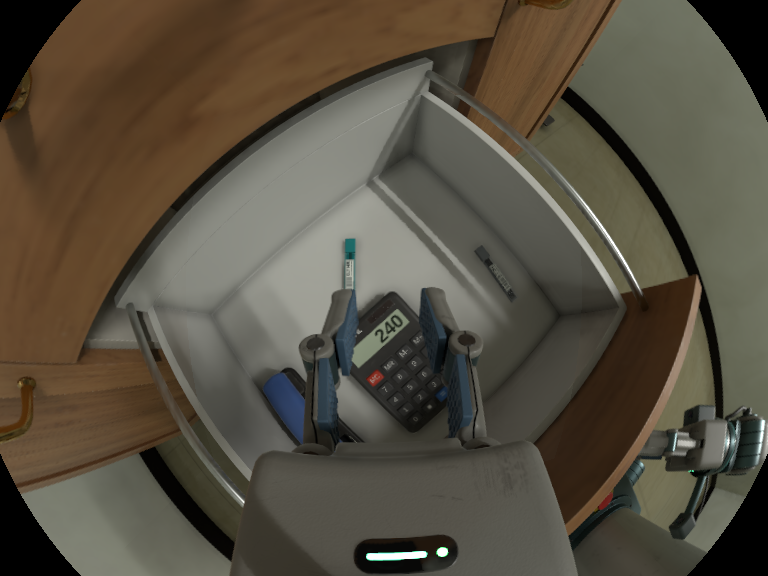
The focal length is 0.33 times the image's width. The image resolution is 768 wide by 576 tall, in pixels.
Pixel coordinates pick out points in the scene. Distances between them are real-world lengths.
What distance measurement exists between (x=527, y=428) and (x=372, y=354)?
177 mm

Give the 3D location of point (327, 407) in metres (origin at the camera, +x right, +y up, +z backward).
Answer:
(-0.018, -0.039, -0.074)

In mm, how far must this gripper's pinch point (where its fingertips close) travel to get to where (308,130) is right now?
172

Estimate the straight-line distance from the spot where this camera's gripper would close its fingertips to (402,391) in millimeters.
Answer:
163

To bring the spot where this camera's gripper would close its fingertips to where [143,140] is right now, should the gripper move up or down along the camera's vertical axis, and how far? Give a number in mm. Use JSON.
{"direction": "up", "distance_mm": 82}

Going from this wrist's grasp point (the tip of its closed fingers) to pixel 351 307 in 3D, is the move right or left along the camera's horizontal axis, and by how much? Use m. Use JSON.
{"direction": "left", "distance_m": 0.019}

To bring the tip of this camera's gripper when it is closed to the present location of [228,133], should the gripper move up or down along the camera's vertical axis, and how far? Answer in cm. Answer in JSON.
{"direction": "up", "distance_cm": 9.8}

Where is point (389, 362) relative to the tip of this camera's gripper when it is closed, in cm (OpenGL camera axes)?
(0.3, -6.3, -13.1)

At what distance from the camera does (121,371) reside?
141 mm

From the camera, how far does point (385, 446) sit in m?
0.054

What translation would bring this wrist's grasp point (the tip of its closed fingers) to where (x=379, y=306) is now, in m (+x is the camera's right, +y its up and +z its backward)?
(-0.008, -0.003, -0.141)

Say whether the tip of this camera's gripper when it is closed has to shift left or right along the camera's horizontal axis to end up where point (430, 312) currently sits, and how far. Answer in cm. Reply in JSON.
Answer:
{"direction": "right", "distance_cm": 2.0}

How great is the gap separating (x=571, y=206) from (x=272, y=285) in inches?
37.39

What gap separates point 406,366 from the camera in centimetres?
26.9

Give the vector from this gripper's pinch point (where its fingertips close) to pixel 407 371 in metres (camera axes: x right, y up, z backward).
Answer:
(0.023, -0.075, -0.133)

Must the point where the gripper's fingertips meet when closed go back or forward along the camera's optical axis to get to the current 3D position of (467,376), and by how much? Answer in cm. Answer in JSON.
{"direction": "back", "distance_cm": 5.1}

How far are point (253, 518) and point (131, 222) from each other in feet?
0.479

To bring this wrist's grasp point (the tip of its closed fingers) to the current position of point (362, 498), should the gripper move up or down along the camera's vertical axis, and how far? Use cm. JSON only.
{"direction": "down", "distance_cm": 2.5}

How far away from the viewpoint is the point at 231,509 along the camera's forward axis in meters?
0.512

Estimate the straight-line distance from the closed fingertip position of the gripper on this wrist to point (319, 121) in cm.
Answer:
17.6
